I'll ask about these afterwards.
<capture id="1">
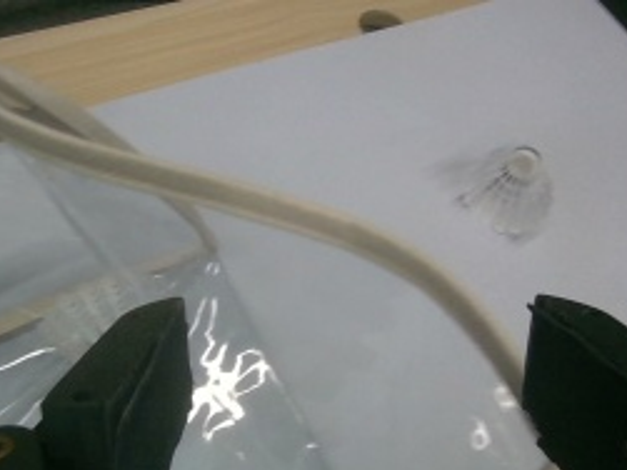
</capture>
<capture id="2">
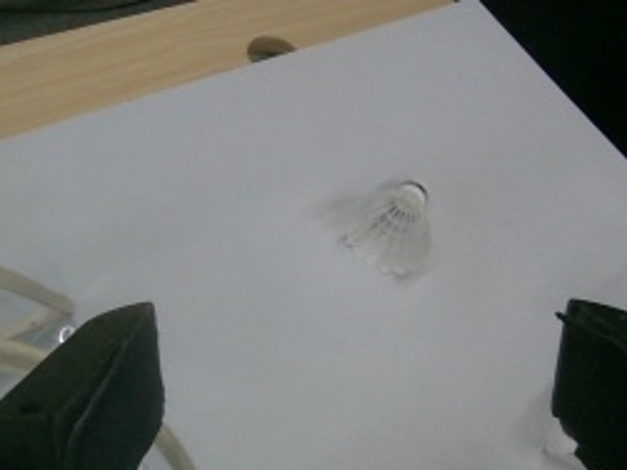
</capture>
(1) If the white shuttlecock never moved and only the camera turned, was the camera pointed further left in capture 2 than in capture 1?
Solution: no
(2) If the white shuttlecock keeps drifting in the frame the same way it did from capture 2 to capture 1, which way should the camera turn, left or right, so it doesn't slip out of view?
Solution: right
